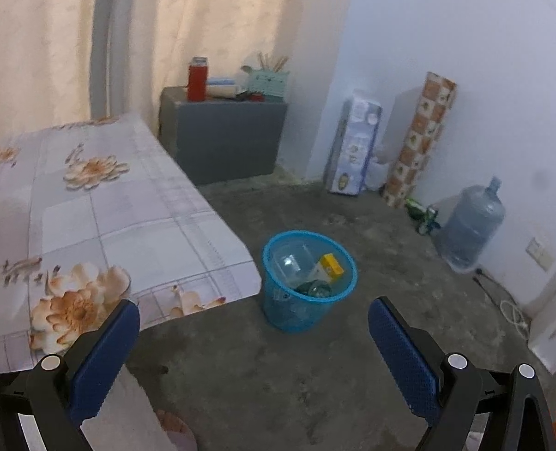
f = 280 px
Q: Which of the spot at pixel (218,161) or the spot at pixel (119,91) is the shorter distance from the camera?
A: the spot at pixel (119,91)
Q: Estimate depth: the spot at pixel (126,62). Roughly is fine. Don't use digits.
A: eight hundred eighty-two millimetres
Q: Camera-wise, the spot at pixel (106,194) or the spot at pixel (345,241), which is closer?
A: the spot at pixel (106,194)
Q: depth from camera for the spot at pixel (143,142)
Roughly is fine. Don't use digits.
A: four hundred ninety-nine millimetres
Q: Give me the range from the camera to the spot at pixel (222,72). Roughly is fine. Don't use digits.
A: one thousand two hundred eighty-five millimetres
